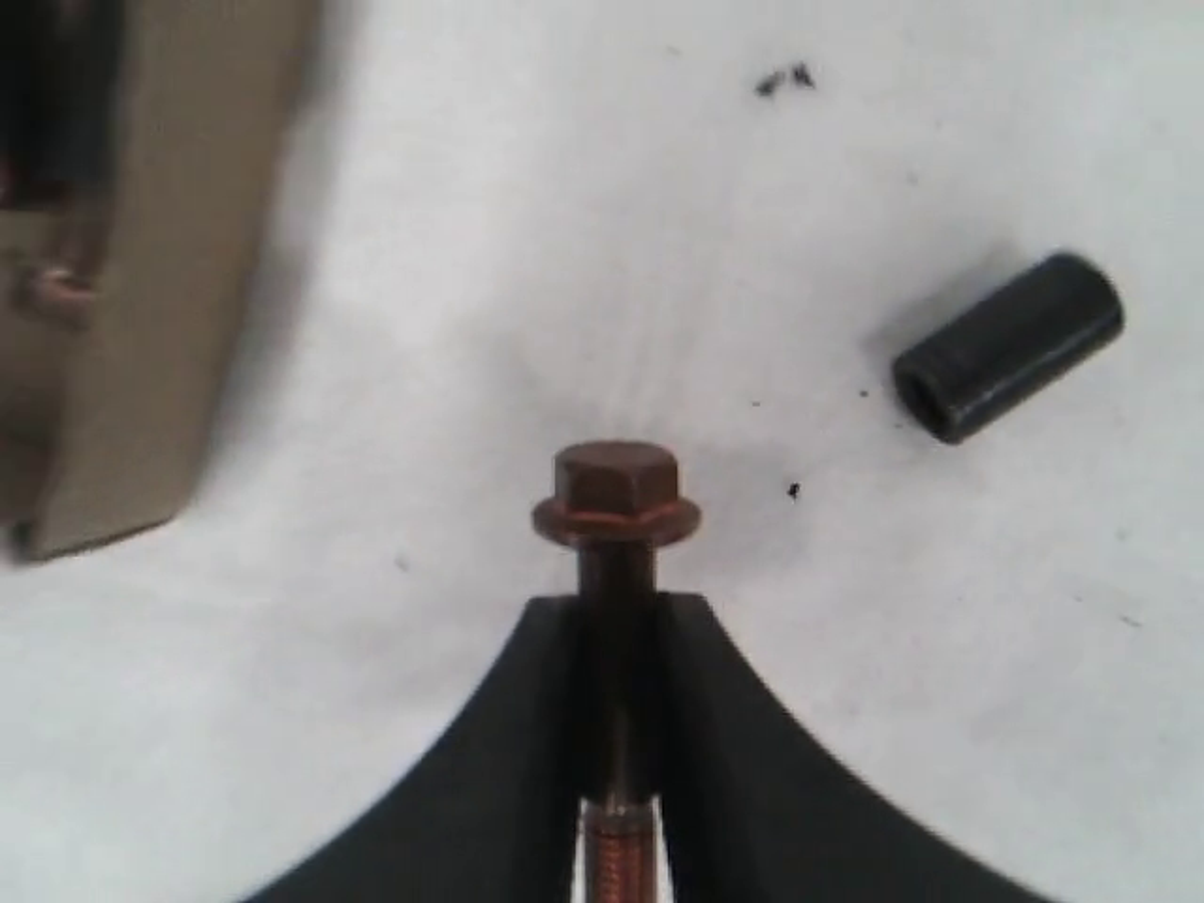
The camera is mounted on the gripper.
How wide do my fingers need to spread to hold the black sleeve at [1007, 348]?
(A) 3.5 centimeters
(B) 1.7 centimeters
B
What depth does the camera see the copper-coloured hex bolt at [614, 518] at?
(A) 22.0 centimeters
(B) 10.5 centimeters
B
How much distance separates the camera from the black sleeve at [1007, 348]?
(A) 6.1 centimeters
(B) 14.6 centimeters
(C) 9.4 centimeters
B
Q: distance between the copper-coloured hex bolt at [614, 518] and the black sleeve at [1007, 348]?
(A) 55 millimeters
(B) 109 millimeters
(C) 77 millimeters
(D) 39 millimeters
C
